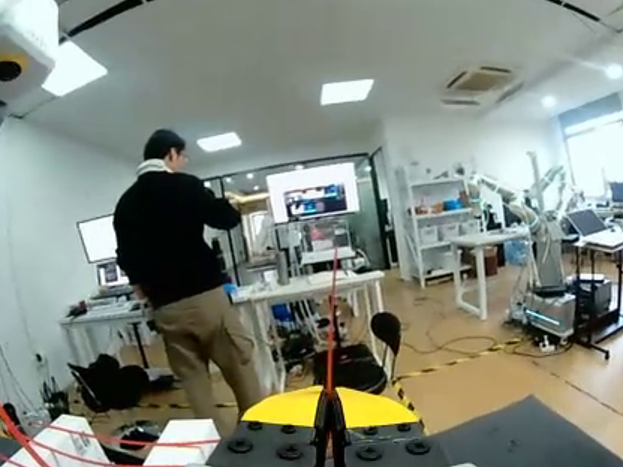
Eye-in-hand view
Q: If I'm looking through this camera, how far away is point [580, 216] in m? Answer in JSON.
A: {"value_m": 1.56}
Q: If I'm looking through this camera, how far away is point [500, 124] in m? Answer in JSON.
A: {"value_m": 4.37}
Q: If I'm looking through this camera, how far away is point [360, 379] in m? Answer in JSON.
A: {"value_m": 1.23}
